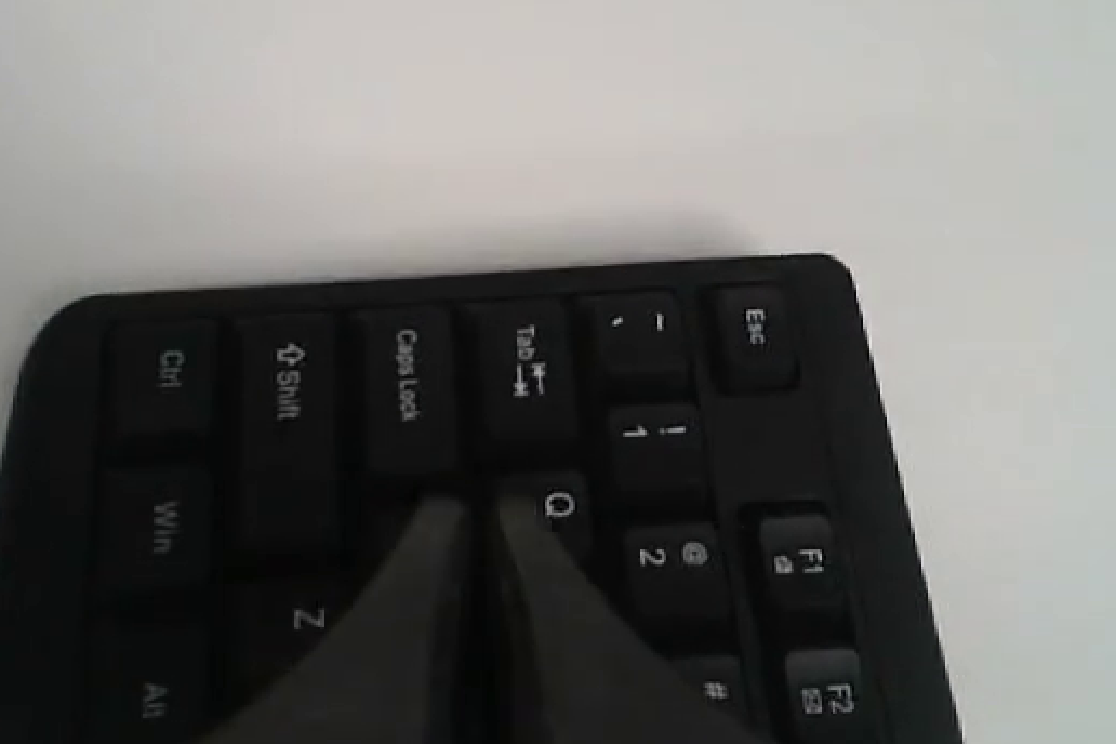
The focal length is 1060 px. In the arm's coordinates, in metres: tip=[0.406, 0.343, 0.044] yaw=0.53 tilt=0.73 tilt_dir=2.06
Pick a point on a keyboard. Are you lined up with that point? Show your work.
Keyboard: pixel (221, 453)
Spot straight below the gripper: (452, 667)
Gap right in the picture ≈ -0.037 m
Gap up in the picture ≈ 0.031 m
Picture right, in the arm's axes = (cos(yaw), sin(yaw)) = (cos(0.53), sin(0.53)) = (0.863, 0.506)
Picture up, in the arm's axes = (-sin(yaw), cos(yaw)) = (-0.506, 0.863)
Move = gap right × picture right + gap up × picture up = -0.037 × (0.863, 0.506) + 0.031 × (-0.506, 0.863) = (-0.048, 0.008) m
Target = tip + move = (0.406, 0.343) + (-0.048, 0.008) = (0.358, 0.351) m
Distance to move = √((-0.048)² + 0.008²) = 0.049 m
Lined up (within 0.02 m)? 0.049 ≥ 0.02, so no
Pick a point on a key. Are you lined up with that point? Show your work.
Key: pixel (158, 360)
Spot straight below the gripper: (452, 667)
Gap right in the picture ≈ -0.048 m
Gap up in the picture ≈ 0.046 m
Picture right, in the arm's axes = (cos(yaw), sin(yaw)) = (cos(0.53), sin(0.53)) = (0.863, 0.506)
Picture up, in the arm's axes = (-sin(yaw), cos(yaw)) = (-0.506, 0.863)
Move = gap right × picture right + gap up × picture up = -0.048 × (0.863, 0.506) + 0.046 × (-0.506, 0.863) = (-0.065, 0.015) m
Target = tip + move = (0.406, 0.343) + (-0.065, 0.015) = (0.341, 0.358) m
Distance to move = √((-0.065)² + 0.015²) = 0.067 m
Lined up (within 0.02 m)? 0.067 ≥ 0.02, so no
